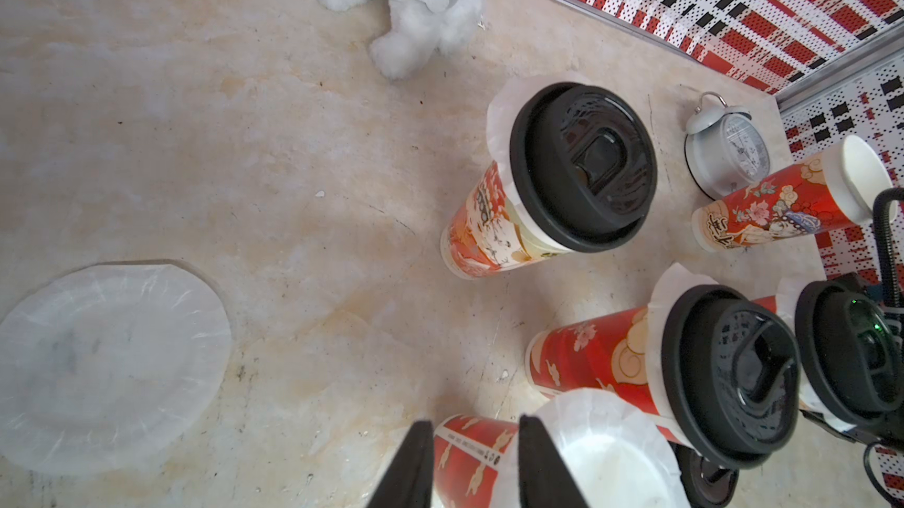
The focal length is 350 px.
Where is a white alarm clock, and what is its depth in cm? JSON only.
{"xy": [724, 149], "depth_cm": 48.4}
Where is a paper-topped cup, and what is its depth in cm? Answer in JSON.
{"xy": [467, 469], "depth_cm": 19.6}
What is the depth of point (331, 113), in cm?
32.6
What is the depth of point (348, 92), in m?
0.338
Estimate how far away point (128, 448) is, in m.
0.213
